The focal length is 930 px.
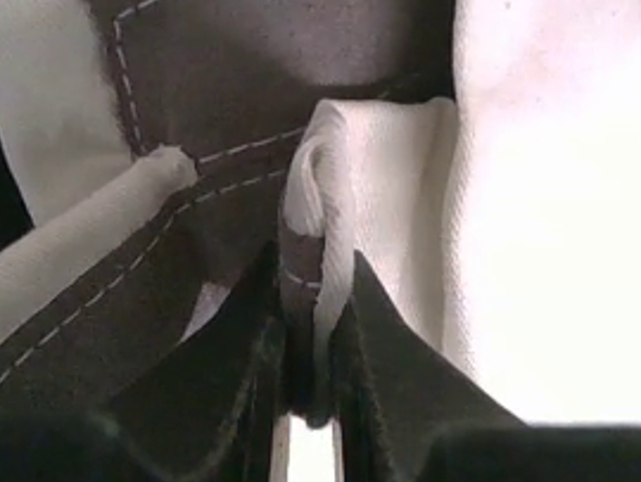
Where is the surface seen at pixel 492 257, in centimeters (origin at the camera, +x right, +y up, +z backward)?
(3.0, -0.3, -16.4)

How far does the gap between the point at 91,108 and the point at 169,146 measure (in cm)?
1.3

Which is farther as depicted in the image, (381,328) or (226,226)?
(226,226)

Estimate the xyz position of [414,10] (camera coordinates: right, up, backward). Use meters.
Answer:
(0.015, 0.037, -0.146)

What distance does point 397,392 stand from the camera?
8.8 cm

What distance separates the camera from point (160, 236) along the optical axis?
139 millimetres

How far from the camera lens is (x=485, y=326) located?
17.3cm

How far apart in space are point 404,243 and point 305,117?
2.7 centimetres

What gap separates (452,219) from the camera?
0.15m

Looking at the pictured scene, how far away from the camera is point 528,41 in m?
0.15

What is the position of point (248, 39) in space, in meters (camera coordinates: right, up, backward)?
(-0.011, 0.030, -0.135)

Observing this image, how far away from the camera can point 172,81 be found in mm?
134

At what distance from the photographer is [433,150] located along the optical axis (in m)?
0.15

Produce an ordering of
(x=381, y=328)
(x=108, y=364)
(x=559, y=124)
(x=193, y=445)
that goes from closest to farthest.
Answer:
(x=193, y=445), (x=381, y=328), (x=108, y=364), (x=559, y=124)

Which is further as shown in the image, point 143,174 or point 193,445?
point 143,174

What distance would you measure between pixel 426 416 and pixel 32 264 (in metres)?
0.06

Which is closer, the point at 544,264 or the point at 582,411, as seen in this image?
the point at 544,264

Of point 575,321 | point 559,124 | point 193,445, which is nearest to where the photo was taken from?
point 193,445

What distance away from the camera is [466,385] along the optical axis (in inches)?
3.61

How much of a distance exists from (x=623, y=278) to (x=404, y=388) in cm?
12.8

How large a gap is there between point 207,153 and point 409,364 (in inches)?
2.30

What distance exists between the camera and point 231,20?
13.2cm

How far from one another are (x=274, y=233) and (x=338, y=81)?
27 millimetres
